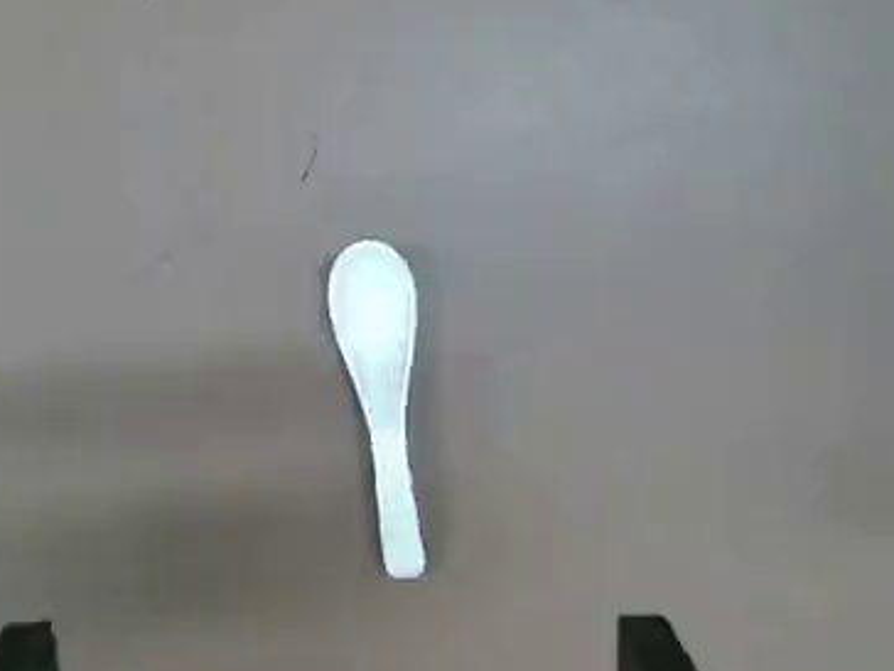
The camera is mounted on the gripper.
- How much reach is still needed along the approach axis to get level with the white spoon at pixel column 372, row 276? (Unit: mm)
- 241 mm
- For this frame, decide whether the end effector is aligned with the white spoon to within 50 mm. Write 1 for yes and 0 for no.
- 1
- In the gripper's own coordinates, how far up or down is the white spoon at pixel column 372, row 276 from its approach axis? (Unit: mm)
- up by 33 mm
